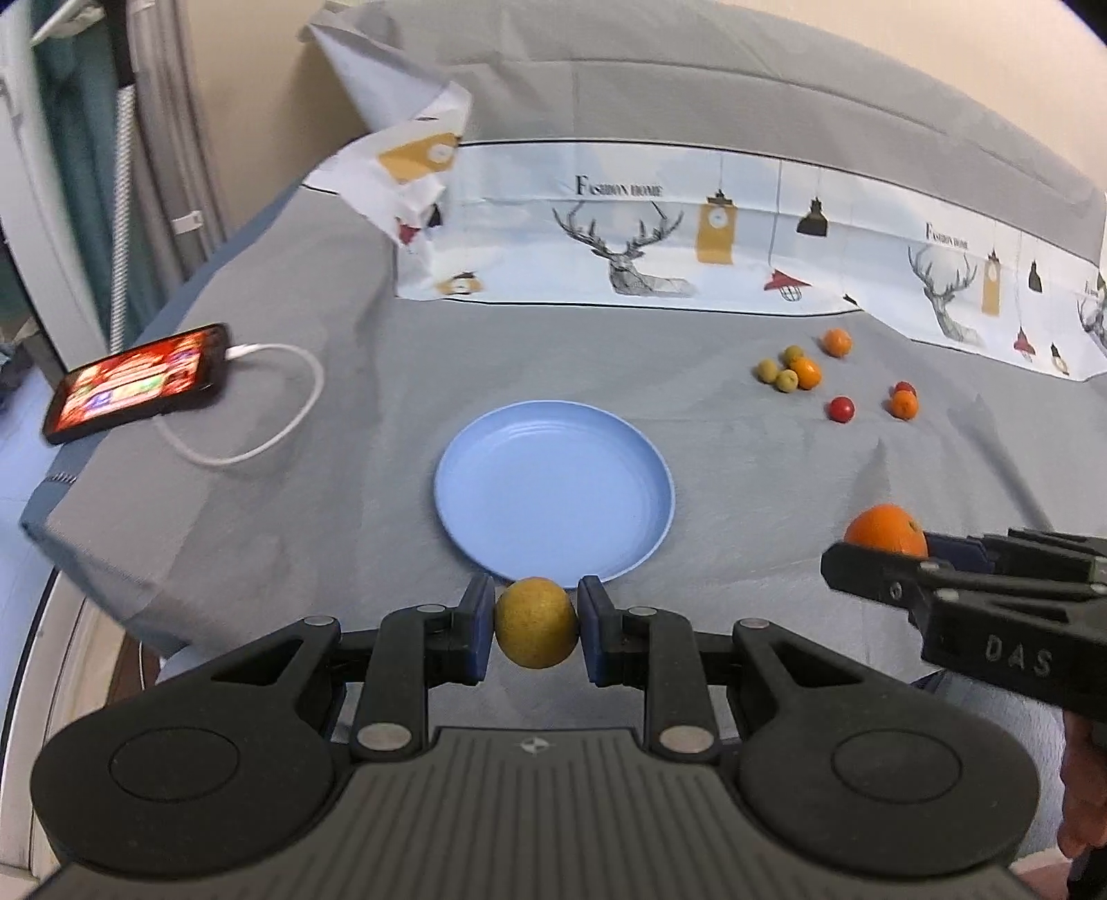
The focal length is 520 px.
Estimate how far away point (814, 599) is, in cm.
36.9
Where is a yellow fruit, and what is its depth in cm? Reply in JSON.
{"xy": [536, 617], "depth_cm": 12.5}
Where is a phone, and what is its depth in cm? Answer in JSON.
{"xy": [182, 370], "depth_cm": 27.9}
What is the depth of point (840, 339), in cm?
57.1
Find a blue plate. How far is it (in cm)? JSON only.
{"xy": [559, 491], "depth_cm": 43.2}
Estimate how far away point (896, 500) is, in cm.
42.9
